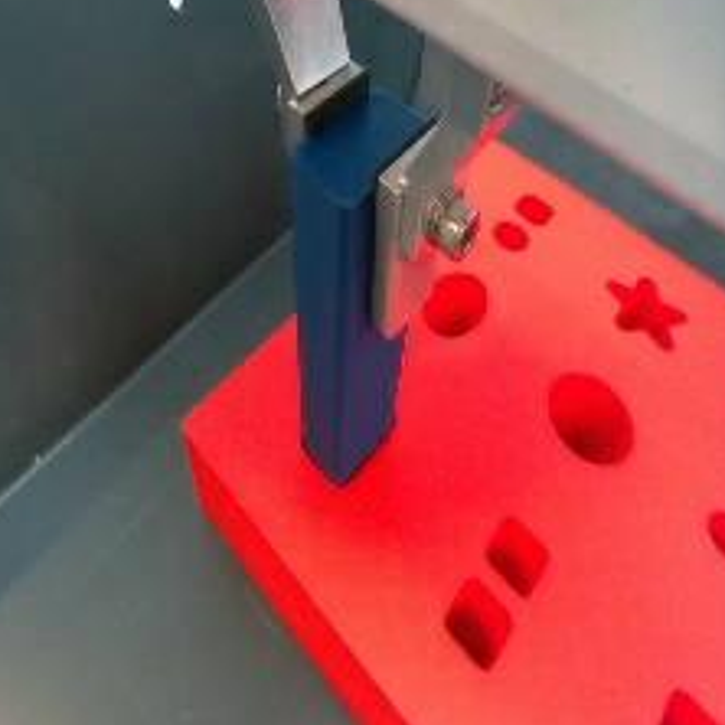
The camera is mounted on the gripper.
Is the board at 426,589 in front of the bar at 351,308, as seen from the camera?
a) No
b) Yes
a
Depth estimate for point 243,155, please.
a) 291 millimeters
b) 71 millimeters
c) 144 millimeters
a
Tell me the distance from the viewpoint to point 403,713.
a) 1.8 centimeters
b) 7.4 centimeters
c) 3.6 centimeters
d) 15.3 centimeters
d
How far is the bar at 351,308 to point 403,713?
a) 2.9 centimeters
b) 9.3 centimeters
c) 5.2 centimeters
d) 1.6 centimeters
b
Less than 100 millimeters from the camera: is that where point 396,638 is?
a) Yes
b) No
b
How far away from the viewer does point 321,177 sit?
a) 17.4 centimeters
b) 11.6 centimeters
b
